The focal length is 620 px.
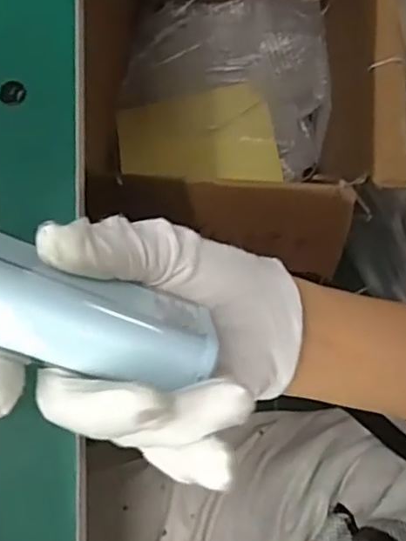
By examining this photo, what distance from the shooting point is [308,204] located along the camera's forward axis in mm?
699

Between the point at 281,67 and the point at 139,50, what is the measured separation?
25.5 centimetres

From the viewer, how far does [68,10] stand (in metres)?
0.369

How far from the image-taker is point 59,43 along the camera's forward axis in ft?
1.192

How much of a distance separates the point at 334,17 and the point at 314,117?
162 mm

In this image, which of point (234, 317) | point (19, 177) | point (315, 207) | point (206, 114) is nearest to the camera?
point (234, 317)

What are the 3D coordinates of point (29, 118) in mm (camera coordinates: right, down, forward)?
(-99, -87, 353)

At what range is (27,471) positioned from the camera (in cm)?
31.2

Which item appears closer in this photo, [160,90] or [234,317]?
[234,317]

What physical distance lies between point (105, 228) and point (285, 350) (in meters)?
0.092

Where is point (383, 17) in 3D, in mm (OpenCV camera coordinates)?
(215, -301, 721)

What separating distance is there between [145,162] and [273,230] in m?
0.345

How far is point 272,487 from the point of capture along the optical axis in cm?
45.2

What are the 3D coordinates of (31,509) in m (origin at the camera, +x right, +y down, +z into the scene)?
(-0.082, 0.114, 0.308)

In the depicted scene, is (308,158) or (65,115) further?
(308,158)

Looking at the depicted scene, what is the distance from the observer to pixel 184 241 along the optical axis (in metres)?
0.231

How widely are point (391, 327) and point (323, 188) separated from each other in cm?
40.9

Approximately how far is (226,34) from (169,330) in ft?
3.238

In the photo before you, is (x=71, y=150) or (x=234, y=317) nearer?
(x=234, y=317)

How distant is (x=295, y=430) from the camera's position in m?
0.487

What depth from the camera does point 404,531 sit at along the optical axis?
35.6cm

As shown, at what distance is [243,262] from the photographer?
0.246 metres

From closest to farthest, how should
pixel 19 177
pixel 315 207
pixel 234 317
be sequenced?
pixel 234 317, pixel 19 177, pixel 315 207
